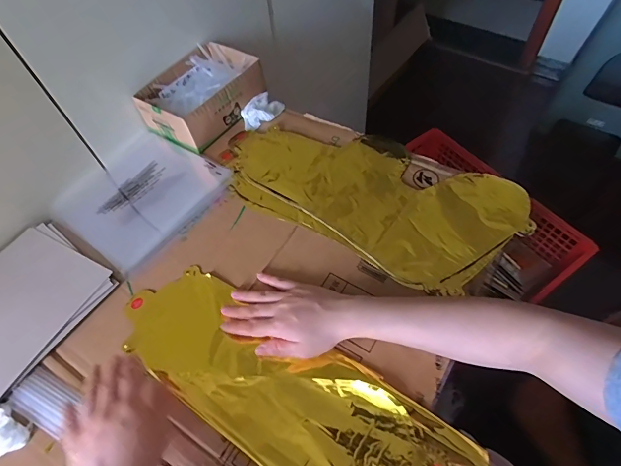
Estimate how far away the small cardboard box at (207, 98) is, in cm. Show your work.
Opposite edges: (155, 133), (253, 55)
Physical size: about 21.3 cm
Apparent size = sqrt((253 - 155)^2 + (133 - 55)^2) = 125 px
Focal length: about 380 px
Distance = focal length * physical size / apparent size = 380 * 21.3 / 125 = 64.8 cm
